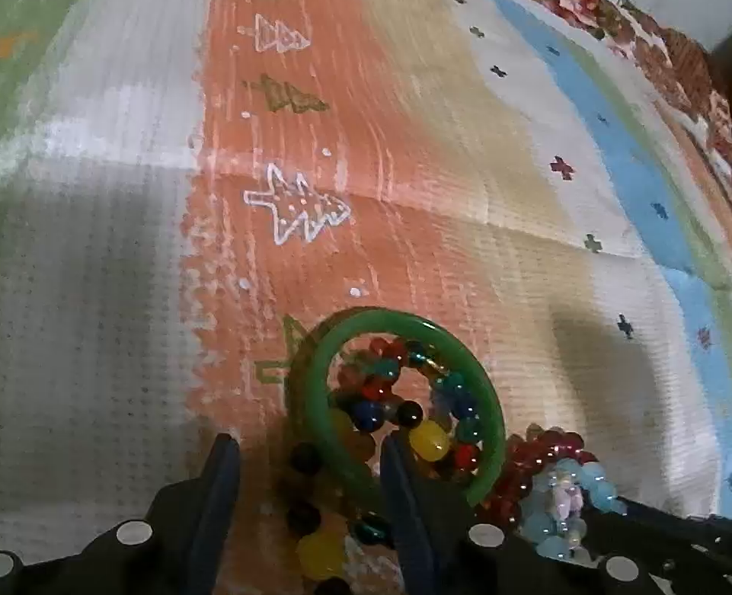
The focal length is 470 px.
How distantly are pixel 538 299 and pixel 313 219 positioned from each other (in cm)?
11.6

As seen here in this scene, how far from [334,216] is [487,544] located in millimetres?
139

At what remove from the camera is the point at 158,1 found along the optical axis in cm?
21.1

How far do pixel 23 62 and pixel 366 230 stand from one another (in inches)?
6.98

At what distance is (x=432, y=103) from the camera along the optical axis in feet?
0.875

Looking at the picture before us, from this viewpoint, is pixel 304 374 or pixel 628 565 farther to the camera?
pixel 304 374

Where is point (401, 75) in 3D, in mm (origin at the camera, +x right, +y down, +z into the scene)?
(25, -139, 270)

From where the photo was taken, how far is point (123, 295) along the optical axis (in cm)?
13.0

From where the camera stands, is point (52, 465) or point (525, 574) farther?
point (52, 465)

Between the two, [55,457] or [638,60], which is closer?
[55,457]

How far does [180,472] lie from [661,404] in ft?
0.854

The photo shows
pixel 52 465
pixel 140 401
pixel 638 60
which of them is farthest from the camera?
pixel 638 60

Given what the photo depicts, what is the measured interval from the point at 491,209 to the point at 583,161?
154mm

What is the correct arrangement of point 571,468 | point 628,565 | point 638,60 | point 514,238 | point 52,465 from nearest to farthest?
point 628,565, point 52,465, point 571,468, point 514,238, point 638,60

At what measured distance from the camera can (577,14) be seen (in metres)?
0.637

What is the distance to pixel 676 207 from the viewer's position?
409 millimetres

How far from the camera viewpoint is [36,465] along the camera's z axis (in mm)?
95

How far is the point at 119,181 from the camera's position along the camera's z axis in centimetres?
14.8

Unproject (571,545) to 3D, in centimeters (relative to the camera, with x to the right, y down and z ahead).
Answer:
(7.9, 8.9, 14.4)

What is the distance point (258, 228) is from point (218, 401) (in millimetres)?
66

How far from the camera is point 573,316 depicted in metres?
0.228

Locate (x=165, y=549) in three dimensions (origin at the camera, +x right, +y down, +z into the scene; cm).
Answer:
(-3.6, 4.6, 7.0)

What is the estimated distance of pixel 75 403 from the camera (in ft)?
0.356
